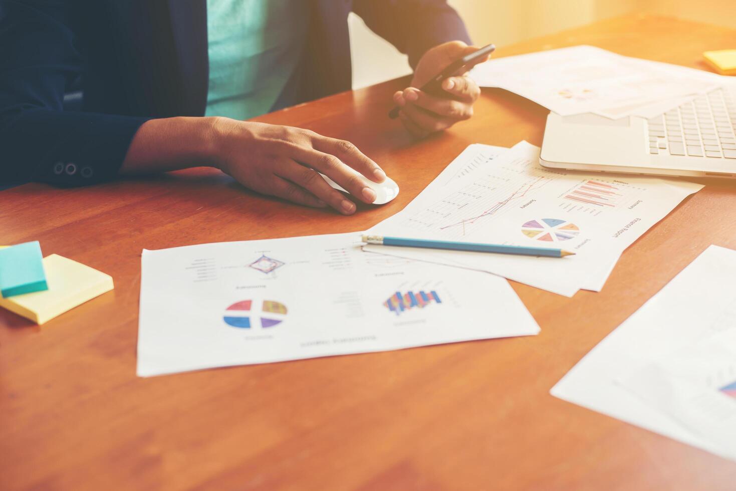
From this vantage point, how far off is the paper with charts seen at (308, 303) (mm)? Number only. 698
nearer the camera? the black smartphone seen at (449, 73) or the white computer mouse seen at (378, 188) white computer mouse
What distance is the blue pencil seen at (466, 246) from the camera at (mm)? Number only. 752
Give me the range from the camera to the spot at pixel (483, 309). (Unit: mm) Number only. 691
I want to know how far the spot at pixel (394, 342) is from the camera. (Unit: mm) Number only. 662
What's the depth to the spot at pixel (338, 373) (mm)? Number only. 643
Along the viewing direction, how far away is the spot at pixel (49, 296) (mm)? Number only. 704
